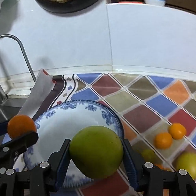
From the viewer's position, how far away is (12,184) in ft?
0.148

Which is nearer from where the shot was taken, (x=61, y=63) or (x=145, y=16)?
(x=145, y=16)

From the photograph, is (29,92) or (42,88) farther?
(29,92)

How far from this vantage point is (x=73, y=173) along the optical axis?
0.566 feet

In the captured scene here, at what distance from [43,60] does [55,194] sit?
15.98 inches

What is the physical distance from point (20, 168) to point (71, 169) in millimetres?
118

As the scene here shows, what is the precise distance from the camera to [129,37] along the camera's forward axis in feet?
0.959

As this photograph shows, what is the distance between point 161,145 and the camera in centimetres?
18.4

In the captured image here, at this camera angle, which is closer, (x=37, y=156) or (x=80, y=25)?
(x=37, y=156)

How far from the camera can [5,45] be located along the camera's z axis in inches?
14.46

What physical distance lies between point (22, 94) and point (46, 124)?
265 millimetres

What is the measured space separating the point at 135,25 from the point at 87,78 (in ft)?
0.683

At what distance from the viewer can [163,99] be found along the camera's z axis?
30.2cm

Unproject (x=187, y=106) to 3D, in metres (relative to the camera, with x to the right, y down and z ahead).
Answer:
(0.245, 0.019, 0.267)

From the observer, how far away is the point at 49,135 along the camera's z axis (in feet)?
0.805

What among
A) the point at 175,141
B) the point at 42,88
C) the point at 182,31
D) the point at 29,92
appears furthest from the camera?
the point at 29,92

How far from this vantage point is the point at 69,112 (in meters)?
0.293

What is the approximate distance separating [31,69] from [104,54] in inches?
8.65

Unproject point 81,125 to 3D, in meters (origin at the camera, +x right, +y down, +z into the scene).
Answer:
(-0.037, 0.061, 0.259)

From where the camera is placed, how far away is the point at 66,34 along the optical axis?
0.320 metres

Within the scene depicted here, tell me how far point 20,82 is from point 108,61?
1.308 feet

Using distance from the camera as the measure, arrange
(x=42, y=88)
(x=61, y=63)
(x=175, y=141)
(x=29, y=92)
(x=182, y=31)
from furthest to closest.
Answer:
(x=29, y=92)
(x=61, y=63)
(x=42, y=88)
(x=182, y=31)
(x=175, y=141)

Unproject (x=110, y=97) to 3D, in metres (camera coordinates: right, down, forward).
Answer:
(0.033, -0.002, 0.333)
